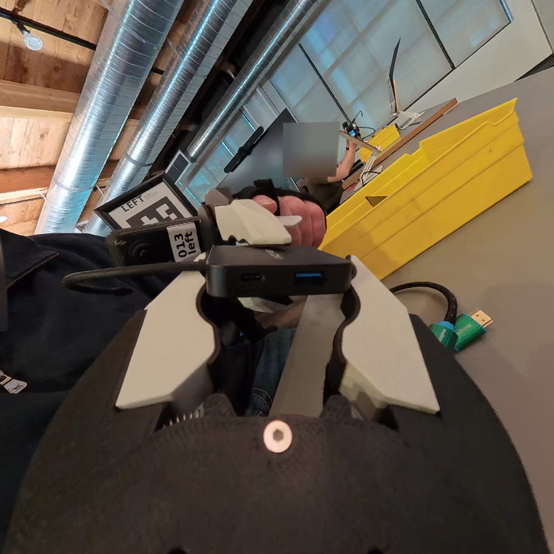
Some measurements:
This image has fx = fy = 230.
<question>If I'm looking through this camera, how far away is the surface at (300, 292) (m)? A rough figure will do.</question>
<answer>I'd estimate 0.10 m.</answer>
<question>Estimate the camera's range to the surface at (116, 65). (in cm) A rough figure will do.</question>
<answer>It's about 222 cm away.</answer>
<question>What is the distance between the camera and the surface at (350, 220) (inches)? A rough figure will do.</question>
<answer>It's 20 in away.</answer>
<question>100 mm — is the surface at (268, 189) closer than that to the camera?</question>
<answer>Nope</answer>
